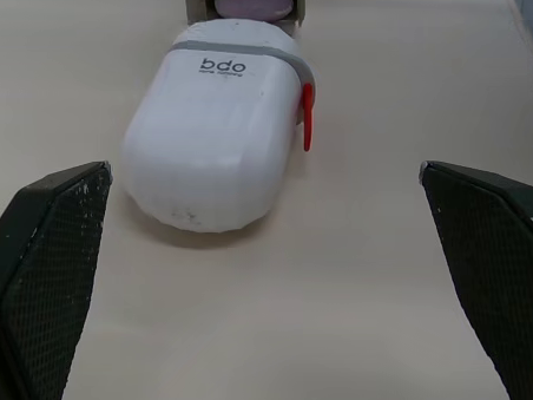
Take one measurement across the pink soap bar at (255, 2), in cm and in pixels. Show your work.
Physical span ≈ 4.7 cm
Edge pixels: (215, 6), (292, 0)
Apparent span = √((292 − 215)² + (6 − 0)²) = 77 px
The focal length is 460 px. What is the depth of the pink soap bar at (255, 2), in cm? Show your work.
Distance from the camera = focal length × physical span / apparent span = 460 × 4.7 / 77 = 28.1 cm
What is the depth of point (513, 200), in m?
0.07
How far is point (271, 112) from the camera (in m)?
0.18
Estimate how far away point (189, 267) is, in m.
0.17
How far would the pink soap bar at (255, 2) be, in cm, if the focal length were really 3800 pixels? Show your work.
Distance from the camera = focal length × physical span / apparent span = 3800 × 4.7 / 77 = 231.9 cm
